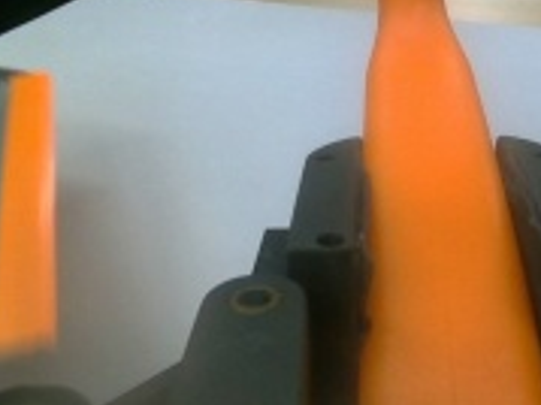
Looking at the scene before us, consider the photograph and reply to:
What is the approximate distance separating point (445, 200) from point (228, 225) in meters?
0.201

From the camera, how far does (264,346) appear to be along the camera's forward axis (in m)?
0.065

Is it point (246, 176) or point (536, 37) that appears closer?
point (246, 176)

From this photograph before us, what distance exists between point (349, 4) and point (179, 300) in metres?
0.349

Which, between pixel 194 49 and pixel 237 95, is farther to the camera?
pixel 194 49

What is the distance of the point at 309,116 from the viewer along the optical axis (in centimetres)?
34.6

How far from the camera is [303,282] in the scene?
0.078 metres

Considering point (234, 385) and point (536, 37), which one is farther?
point (536, 37)

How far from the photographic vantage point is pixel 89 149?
36.8cm

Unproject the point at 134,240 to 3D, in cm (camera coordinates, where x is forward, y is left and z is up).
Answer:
(29.2, 5.6, -1.5)

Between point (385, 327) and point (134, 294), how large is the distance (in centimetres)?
19.6

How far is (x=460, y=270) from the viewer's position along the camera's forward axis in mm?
82

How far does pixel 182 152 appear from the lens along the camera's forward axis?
1.133ft

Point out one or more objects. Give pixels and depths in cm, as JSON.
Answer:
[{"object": "orange handle", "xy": [442, 246], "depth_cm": 8.5}]

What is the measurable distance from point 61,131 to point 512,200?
0.343 meters

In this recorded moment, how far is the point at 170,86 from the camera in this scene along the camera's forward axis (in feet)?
1.361

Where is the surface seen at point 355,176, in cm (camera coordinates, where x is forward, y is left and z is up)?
(9.5, -1.2, 0.4)

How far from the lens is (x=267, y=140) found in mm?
336
